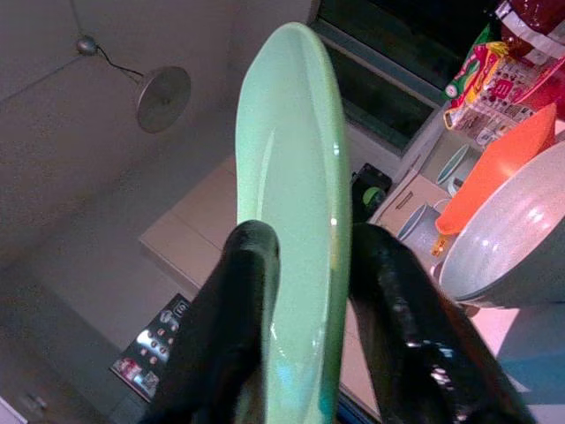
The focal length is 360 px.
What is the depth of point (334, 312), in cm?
7.1
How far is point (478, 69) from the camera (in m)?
0.600
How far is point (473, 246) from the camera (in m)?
0.312
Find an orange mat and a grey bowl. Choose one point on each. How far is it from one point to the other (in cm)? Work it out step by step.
Orange mat: pixel (495, 163), depth ≈ 46.0 cm
Grey bowl: pixel (512, 239), depth ≈ 29.9 cm
Difference across the image ≈ 11.8 cm
Depth difference = 46.0 − 29.9 = 16.1 cm
Straight-line distance = √(difference across the image² + depth difference²) = √(11.8² + 16.1²) = 20.0 cm
